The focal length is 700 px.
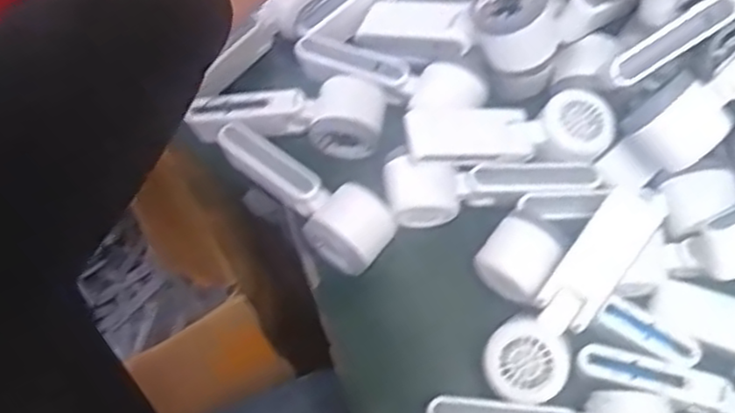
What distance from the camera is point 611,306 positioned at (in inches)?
20.05

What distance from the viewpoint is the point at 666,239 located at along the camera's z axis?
530mm

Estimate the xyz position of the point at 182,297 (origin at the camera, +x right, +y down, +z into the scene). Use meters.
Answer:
(-0.234, 0.115, 0.891)

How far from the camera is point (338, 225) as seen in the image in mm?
547

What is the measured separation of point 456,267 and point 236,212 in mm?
385

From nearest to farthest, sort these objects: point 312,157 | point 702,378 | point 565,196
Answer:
point 702,378
point 565,196
point 312,157

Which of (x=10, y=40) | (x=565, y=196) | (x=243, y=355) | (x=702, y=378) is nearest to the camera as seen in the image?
(x=10, y=40)

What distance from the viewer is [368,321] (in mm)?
573

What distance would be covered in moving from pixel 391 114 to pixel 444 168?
9.2 cm

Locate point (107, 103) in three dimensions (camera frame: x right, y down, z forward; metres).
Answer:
(-0.130, -0.051, 0.351)

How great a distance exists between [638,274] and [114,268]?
66.8 centimetres

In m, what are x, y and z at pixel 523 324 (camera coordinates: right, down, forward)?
(0.110, 0.083, 0.496)

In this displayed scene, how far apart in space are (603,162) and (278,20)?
306 mm

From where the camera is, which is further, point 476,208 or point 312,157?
point 312,157

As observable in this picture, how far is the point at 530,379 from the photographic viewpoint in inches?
19.13

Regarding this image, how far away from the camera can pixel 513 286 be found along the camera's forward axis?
1.738 feet

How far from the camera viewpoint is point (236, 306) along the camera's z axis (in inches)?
30.31

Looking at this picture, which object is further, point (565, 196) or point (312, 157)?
point (312, 157)

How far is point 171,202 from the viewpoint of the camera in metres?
0.83

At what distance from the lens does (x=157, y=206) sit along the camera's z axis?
0.83m

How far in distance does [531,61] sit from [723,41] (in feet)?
0.45

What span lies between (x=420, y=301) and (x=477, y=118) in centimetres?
15.3

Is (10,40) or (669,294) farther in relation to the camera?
(669,294)
